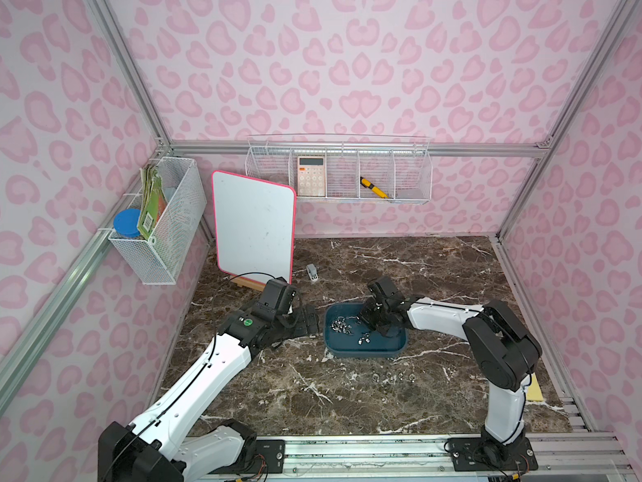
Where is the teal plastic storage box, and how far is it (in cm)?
(346, 334), 95.7 cm
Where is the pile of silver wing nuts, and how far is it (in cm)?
(339, 324), 97.3 cm
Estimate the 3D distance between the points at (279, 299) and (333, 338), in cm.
39.0
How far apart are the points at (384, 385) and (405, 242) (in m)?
0.571
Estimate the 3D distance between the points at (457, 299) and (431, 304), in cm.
43.0
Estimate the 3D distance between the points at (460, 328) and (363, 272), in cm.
57.4
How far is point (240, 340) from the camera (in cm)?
51.6
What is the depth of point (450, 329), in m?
0.604
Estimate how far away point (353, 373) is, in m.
0.884
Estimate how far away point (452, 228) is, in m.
1.258
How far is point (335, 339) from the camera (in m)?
0.942
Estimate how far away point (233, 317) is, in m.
0.552
